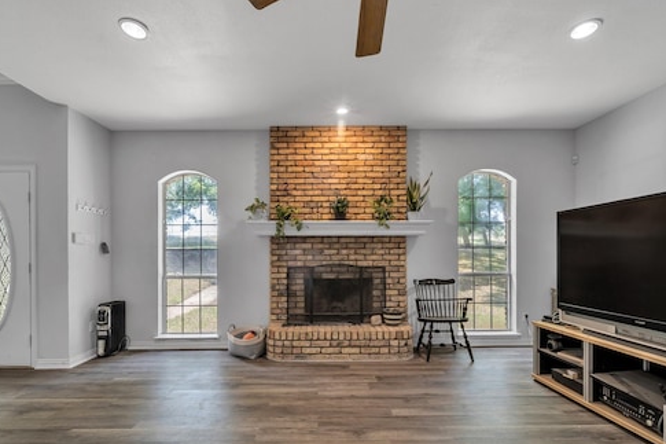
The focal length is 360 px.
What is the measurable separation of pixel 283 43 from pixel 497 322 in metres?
3.82

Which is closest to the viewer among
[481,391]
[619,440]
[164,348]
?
[619,440]

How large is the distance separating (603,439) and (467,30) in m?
2.65

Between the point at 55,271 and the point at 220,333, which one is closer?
the point at 55,271

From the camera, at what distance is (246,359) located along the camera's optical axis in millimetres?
3737

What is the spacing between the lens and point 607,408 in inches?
96.5

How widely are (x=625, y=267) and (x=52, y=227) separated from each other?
4.85 metres

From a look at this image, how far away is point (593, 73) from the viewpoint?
3.08 m

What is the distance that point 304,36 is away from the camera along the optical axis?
97.6 inches

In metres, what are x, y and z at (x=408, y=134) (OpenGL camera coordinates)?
(0.89, 1.02, -4.47)

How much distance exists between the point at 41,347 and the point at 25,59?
102 inches

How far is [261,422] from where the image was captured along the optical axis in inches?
90.2

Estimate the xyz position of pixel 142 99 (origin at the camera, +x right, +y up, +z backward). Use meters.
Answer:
(-1.78, 1.12, -3.42)

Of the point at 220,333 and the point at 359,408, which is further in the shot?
the point at 220,333

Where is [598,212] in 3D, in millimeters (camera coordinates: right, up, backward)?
(1953, 56, -2787)

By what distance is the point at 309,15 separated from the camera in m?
2.27

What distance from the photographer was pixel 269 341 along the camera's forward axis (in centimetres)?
380

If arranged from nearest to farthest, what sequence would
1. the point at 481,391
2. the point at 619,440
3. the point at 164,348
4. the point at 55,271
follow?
the point at 619,440, the point at 481,391, the point at 55,271, the point at 164,348

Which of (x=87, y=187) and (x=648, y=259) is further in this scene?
(x=87, y=187)

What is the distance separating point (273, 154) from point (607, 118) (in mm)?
3556

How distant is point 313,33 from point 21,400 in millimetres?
3438

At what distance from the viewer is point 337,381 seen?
3.09 meters

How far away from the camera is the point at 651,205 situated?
7.79 feet
